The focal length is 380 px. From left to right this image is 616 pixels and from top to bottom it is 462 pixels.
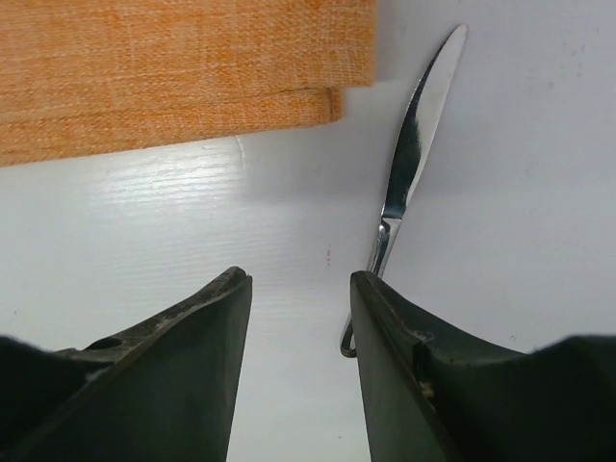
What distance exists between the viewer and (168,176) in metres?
0.183

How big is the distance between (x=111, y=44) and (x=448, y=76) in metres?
0.141

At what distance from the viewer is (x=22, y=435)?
3.7 centimetres

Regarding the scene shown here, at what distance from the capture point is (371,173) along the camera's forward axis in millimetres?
186

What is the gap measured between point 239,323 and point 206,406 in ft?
0.137

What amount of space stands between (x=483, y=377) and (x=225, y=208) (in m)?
0.163

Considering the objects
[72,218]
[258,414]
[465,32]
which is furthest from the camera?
[258,414]

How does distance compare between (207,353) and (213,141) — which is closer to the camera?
(207,353)

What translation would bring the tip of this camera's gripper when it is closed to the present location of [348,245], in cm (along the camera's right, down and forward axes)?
(2.6, -0.9, 5.6)

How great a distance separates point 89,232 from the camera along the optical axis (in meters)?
0.195

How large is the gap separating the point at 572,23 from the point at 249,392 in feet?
0.878

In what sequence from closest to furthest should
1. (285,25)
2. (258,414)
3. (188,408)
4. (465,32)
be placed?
(188,408) < (285,25) < (465,32) < (258,414)

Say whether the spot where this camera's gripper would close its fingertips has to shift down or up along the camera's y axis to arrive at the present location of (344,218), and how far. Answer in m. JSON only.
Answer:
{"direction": "up", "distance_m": 0.023}

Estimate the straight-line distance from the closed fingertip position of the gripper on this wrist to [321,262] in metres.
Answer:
0.061

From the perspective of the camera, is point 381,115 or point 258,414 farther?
point 258,414

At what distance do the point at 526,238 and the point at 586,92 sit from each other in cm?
7.6

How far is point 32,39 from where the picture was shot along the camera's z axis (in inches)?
5.71

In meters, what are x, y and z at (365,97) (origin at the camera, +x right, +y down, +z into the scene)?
(0.027, -0.059, 0.170)

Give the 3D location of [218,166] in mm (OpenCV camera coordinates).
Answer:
(-42, -29, 182)

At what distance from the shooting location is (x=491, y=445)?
0.154 ft

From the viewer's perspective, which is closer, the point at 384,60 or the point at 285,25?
the point at 285,25

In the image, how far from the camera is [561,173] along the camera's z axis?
0.189 metres

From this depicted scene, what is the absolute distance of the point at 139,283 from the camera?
0.211 m

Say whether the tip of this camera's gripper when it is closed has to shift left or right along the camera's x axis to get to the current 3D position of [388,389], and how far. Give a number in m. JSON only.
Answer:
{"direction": "right", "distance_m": 0.022}

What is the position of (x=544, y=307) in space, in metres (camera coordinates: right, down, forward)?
(0.146, 0.049, 0.229)

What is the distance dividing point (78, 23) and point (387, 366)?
0.163 meters

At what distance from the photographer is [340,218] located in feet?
0.647
